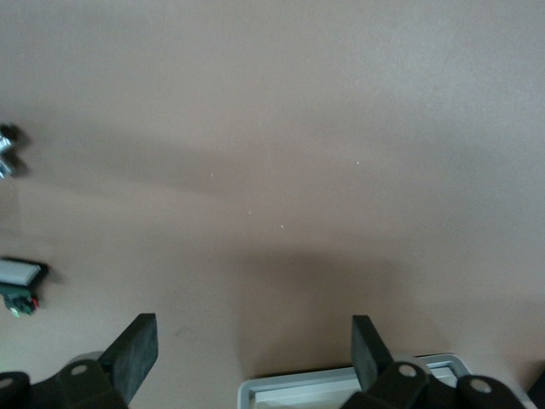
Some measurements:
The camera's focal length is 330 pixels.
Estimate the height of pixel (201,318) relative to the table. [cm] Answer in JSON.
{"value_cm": 0}

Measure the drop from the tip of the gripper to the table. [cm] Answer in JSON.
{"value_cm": 17}

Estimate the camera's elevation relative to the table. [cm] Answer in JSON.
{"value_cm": 29}

